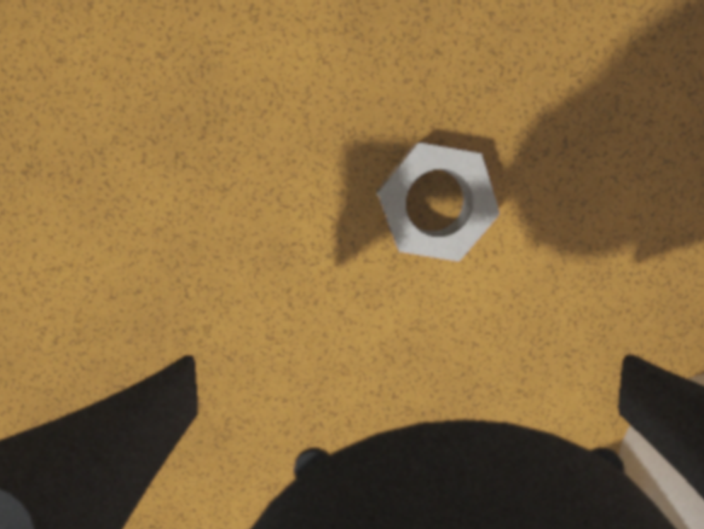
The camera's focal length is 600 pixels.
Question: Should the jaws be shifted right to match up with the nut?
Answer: yep

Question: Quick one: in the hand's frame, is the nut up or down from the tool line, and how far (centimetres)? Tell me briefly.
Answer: I'd say 3.7 centimetres up.

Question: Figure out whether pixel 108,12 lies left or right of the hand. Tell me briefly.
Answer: From what I can see, left.

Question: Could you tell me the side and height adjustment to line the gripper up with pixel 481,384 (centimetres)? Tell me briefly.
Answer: That's 3.7 centimetres right and 3.5 centimetres down.

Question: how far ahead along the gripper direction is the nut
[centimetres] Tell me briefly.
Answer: 7.2 centimetres ahead.

